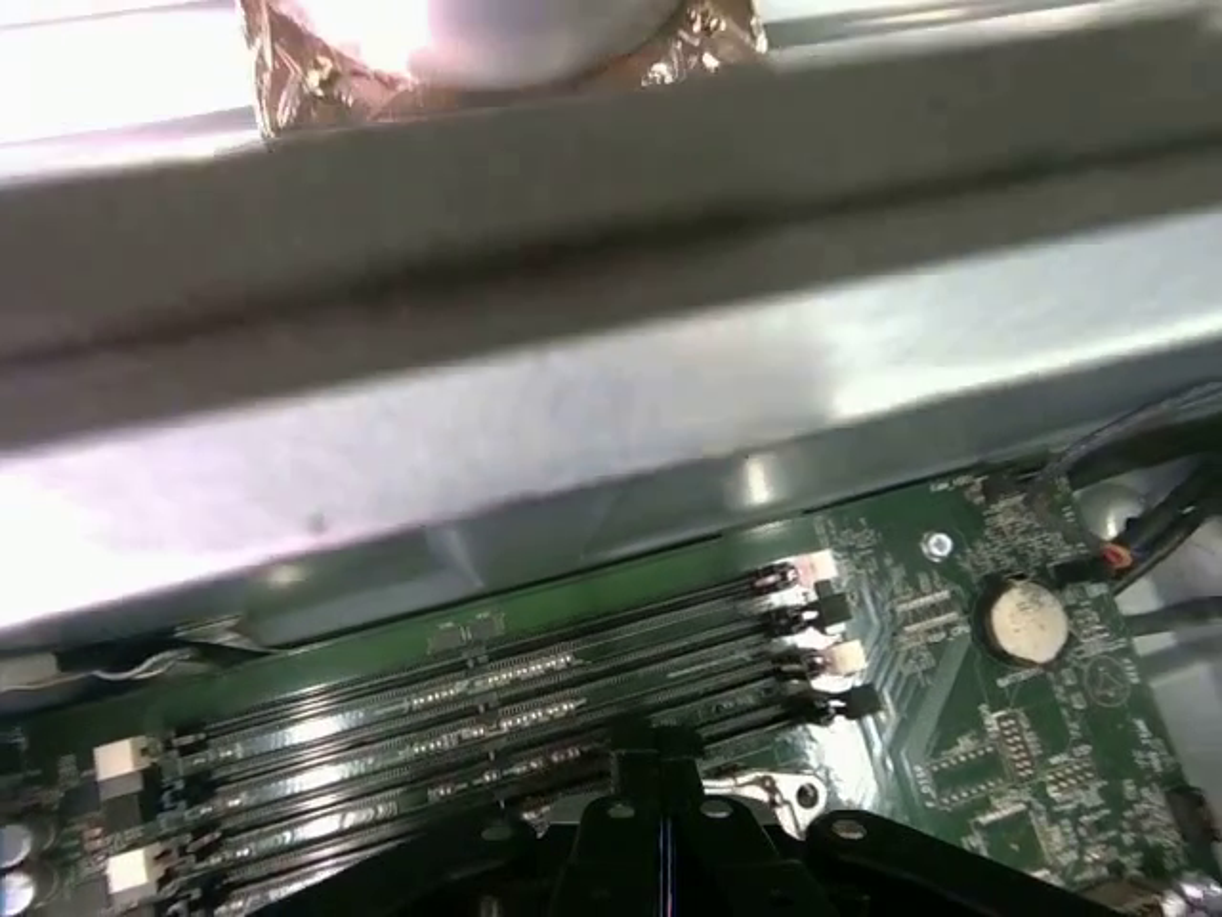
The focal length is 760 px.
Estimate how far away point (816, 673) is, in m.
0.170
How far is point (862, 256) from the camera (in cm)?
3.7
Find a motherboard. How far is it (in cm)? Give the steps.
Pixel: (898, 650)
Edge pixels: (118, 696), (1149, 692)
Apparent span = sqrt((1149 - 118)^2 + (696 - 692)^2) = 1031 px
True span: about 24.9 cm
Distance from the camera = focal length * true span / apparent span = 760 * 24.9 / 1031 = 18.4 cm
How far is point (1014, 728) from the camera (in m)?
0.186
